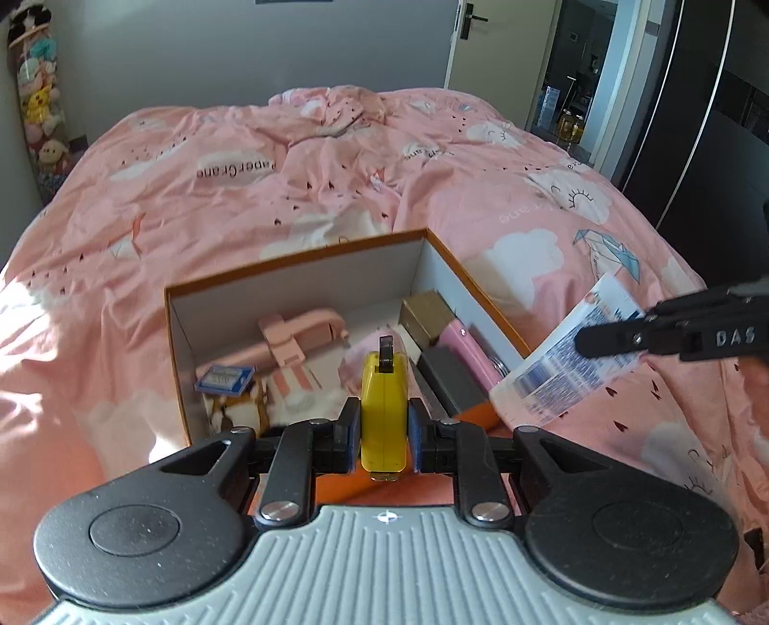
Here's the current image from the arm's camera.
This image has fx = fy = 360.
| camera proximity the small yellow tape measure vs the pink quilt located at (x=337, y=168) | the small yellow tape measure |
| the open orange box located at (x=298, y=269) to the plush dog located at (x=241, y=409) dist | 15.4 centimetres |
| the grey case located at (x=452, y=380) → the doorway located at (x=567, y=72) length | 510.5 centimetres |
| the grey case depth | 32.4 centimetres |
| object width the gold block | 5.6 centimetres |
